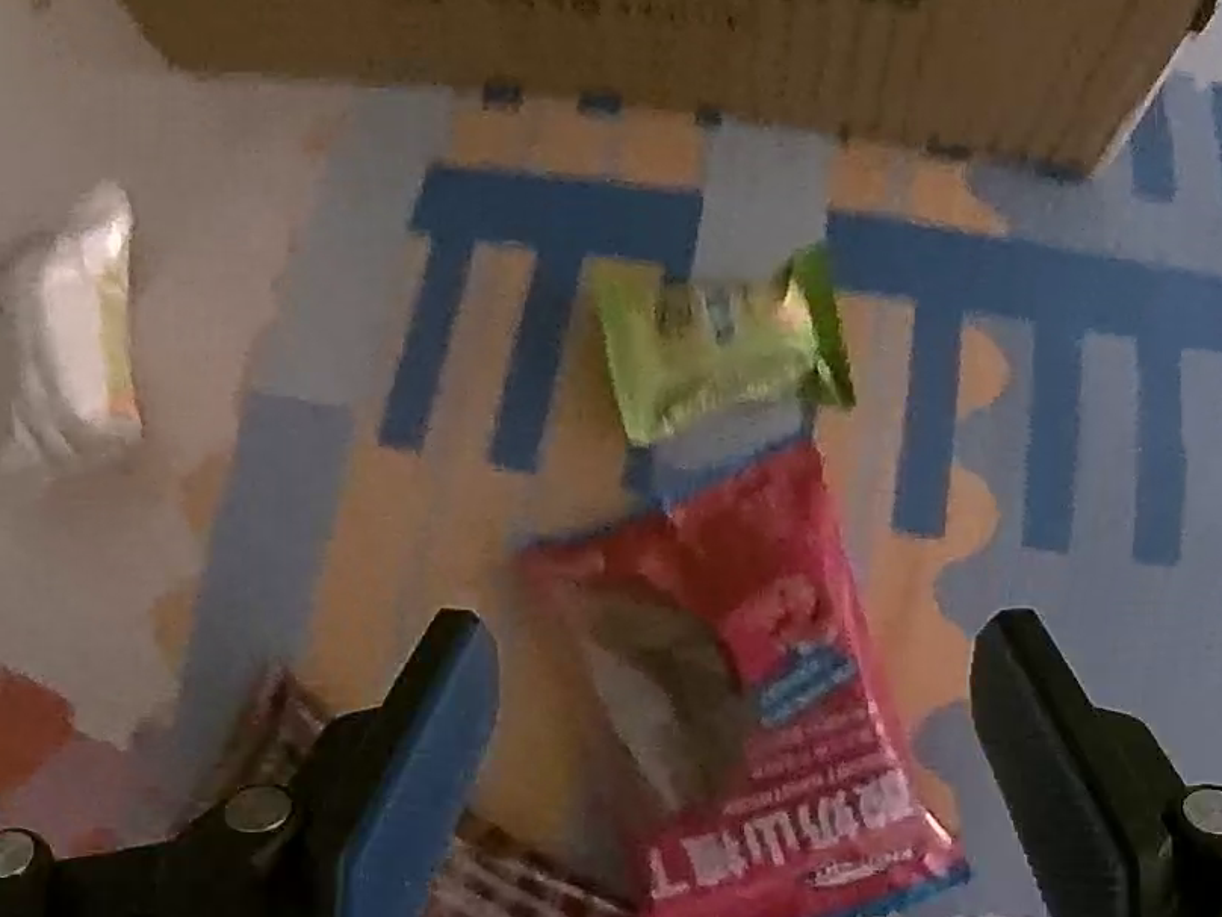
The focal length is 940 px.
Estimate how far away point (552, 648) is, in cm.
15.8
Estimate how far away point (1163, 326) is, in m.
0.18
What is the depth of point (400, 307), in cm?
18.2
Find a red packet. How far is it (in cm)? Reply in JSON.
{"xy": [717, 618], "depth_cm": 14.6}
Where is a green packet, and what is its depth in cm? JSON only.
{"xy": [691, 351], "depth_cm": 16.3}
